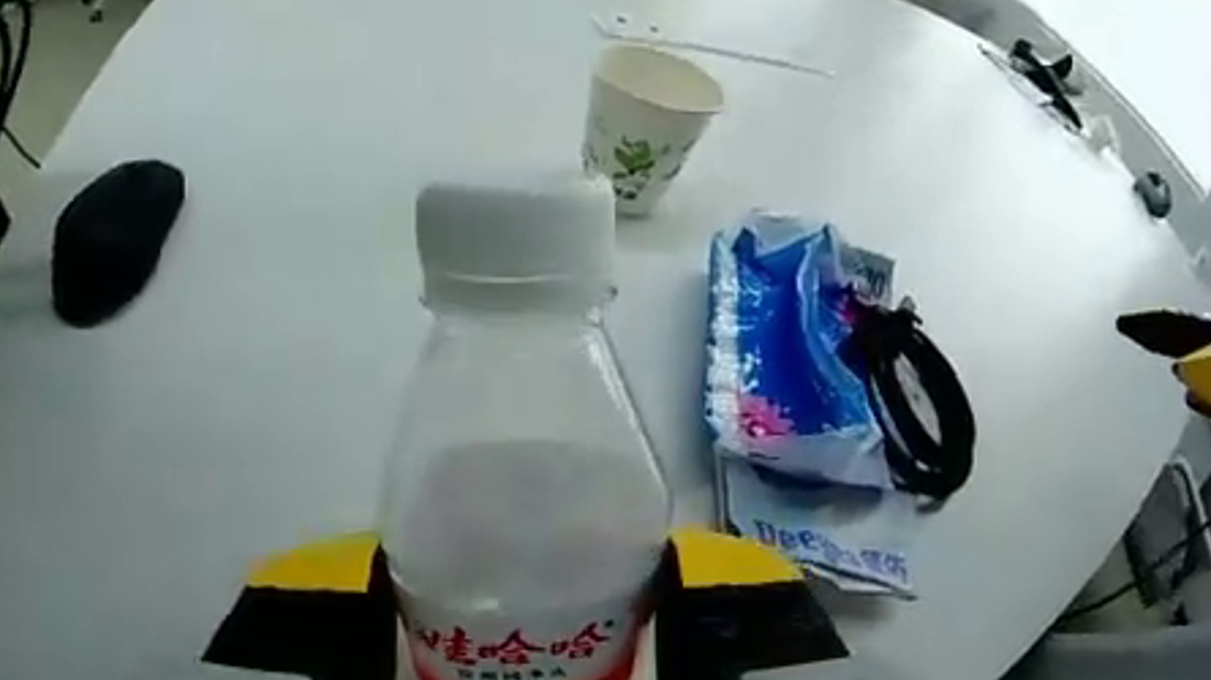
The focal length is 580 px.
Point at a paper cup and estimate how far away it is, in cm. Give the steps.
Location: (649, 126)
Edge pixels: (589, 93), (684, 157)
Span in pixels = √((684 - 589)² + (157 - 93)²) = 115 px
Actual span ≈ 6.0 cm
Depth = focal length × actual span / span in pixels = 580 × 6.0 / 115 = 30.3 cm
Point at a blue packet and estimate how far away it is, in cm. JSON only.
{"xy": [782, 349], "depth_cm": 24.8}
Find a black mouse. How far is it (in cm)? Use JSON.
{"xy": [115, 238], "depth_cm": 23.0}
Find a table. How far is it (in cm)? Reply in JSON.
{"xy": [319, 44], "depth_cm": 40.8}
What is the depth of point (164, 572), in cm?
16.4
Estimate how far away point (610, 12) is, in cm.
53.8
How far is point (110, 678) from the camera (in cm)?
12.9
